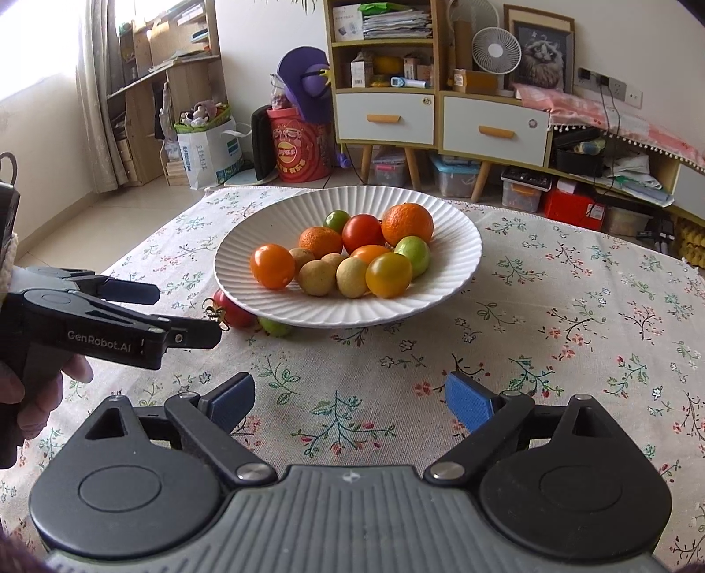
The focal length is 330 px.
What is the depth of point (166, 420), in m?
0.074
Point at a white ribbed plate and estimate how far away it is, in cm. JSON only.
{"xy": [456, 245], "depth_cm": 24.0}
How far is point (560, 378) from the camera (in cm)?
18.1
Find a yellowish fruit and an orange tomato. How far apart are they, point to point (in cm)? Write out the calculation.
Yellowish fruit: at (317, 275), depth ~ 22.5 cm
Orange tomato: at (272, 265), depth ~ 21.8 cm
Difference across the image ~ 3.0 cm
Depth difference = 22.5 - 21.8 = 0.7 cm
Total distance = sqrt(difference across the image**2 + depth difference**2) = sqrt(3.0**2 + 0.7**2) = 3.1 cm
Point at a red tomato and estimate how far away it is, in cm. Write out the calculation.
Position in the image: (363, 229)
Edges: (341, 237), (380, 227)
Size in pixels = sqrt((380 - 341)**2 + (237 - 227)**2) = 40 px
True size ~ 3.3 cm
Depth = focal length * true size / size in pixels = 330 * 3.3 / 40 = 27.2 cm
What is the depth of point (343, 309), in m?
0.206
